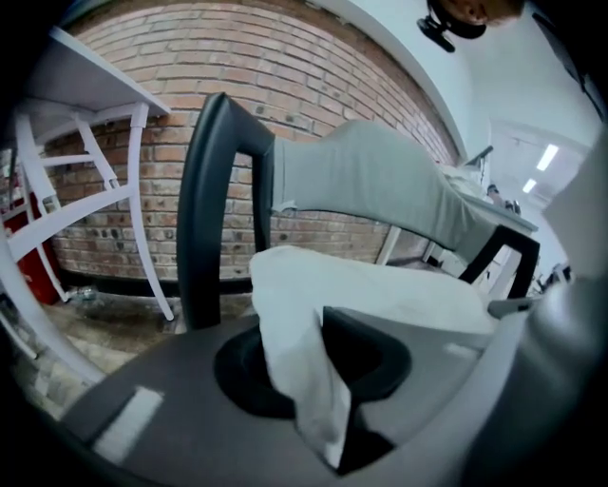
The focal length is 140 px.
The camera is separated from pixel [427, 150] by 29 cm.
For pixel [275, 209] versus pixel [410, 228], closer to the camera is pixel [275, 209].
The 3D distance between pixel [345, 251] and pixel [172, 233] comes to 88 cm.
